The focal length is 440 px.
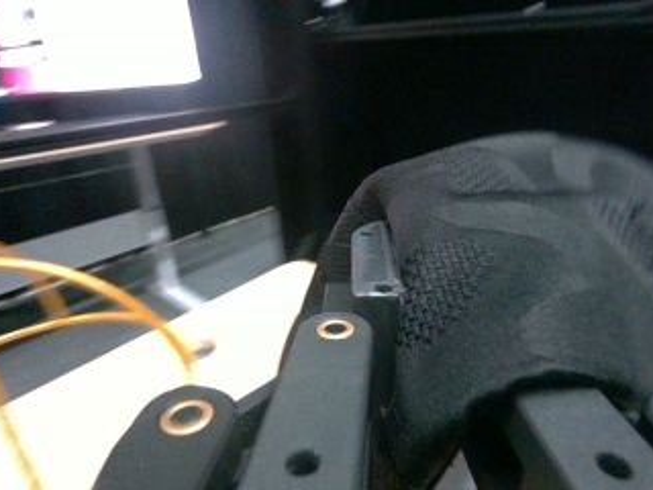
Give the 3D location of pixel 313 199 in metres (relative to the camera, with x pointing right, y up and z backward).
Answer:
(-0.043, 0.157, -1.532)

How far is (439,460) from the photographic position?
6.8 cm

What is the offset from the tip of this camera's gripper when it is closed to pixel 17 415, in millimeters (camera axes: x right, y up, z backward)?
(-332, -167, -358)

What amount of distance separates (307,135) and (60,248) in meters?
0.987

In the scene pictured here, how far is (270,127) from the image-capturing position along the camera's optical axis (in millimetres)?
1541

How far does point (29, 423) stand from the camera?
0.459 m

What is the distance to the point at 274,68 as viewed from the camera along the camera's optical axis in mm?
1453

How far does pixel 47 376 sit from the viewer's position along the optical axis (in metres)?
1.508

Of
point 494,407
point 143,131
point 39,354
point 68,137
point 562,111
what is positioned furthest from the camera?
point 39,354

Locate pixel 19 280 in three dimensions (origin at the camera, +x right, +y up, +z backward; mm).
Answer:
(-1056, -124, -1590)

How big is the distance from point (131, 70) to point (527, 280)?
178.7 centimetres

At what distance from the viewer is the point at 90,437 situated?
43.4 cm

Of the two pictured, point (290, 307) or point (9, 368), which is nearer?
point (290, 307)

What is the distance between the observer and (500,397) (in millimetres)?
63

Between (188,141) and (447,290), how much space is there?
2.371 metres

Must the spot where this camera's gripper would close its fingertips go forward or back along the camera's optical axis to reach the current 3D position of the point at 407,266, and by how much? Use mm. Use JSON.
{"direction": "back", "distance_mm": 27}

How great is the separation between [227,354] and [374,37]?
1004 millimetres

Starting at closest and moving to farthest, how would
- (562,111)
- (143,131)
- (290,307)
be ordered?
(290,307) → (562,111) → (143,131)

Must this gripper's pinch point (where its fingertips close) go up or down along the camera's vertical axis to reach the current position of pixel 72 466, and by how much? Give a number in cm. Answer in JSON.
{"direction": "down", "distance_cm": 18.8}

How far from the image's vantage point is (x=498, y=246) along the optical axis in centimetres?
7.9

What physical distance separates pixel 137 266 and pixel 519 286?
7.665 ft

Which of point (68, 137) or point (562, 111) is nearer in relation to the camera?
point (562, 111)

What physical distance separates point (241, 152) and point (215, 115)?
3.873ft

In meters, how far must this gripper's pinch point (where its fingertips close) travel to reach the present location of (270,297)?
0.559

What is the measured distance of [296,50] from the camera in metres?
1.296

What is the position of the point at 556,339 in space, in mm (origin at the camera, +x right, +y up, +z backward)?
(35, -14, -65)
